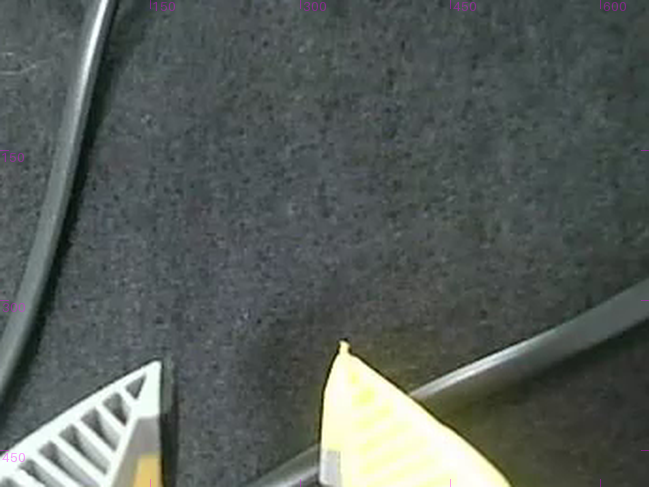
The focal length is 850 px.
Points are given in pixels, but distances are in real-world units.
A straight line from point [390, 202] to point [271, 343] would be 29 millimeters long.
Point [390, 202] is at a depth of 134 millimeters.
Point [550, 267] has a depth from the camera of 129 millimeters.
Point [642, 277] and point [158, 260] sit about 72 millimeters from each other.
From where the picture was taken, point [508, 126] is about 131 millimeters away.
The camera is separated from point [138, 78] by 142 millimeters.
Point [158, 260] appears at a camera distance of 140 millimeters.
